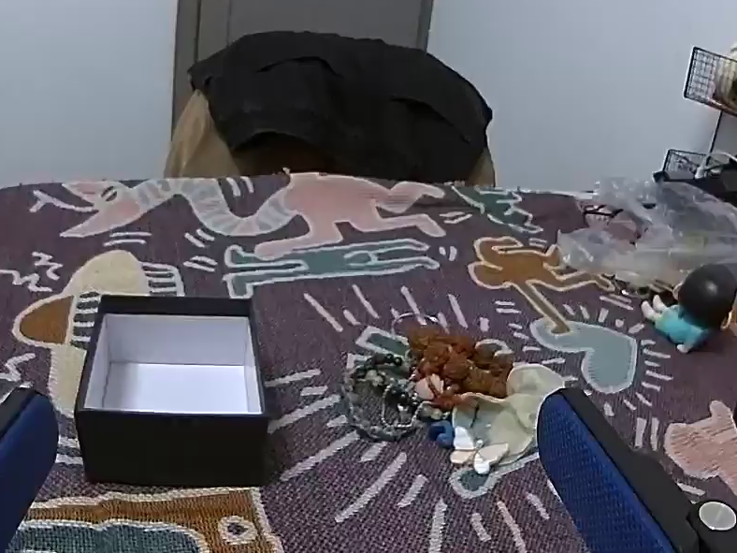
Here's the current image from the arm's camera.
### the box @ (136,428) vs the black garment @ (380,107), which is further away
the black garment

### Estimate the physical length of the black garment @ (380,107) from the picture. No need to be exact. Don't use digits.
four hundred seventy-nine millimetres

